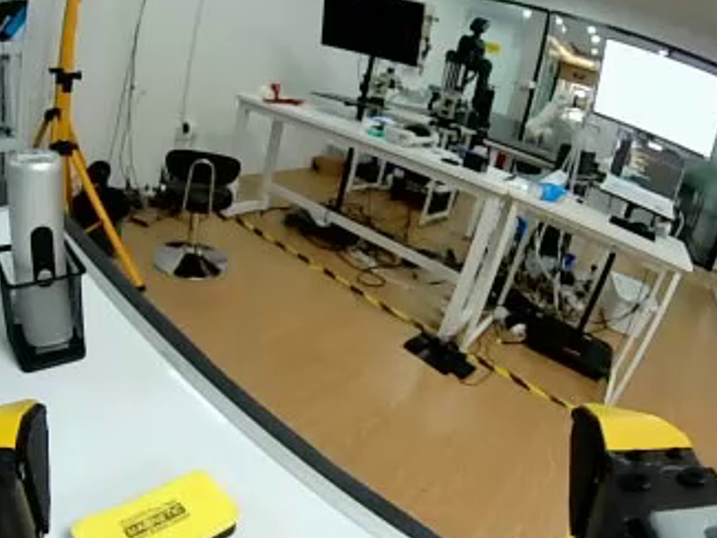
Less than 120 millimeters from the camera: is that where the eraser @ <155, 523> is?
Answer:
Nope.
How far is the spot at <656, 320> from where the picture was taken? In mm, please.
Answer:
About 1491 millimeters.
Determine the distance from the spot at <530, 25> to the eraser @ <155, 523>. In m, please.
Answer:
About 6.166 meters.
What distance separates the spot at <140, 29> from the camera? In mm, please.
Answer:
About 2261 millimeters.
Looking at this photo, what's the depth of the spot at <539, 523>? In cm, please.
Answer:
About 122.4 centimeters.
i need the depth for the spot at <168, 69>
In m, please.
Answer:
About 2.557 meters.
